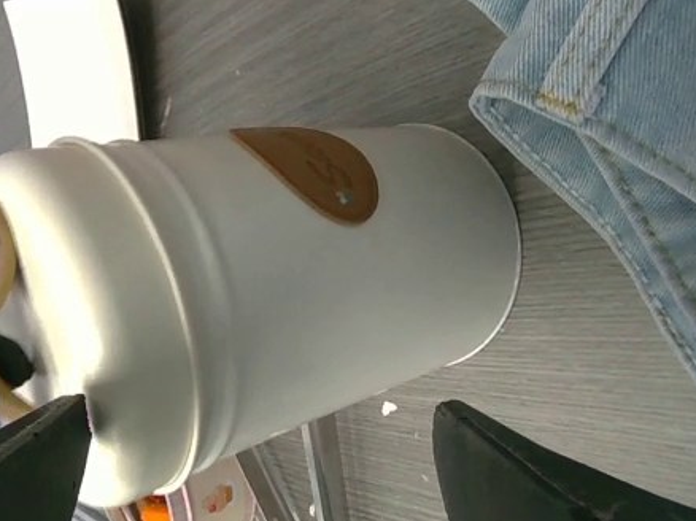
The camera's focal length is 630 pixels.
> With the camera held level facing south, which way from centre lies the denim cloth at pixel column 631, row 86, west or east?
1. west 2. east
1
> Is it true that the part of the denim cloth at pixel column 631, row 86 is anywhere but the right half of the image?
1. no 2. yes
1
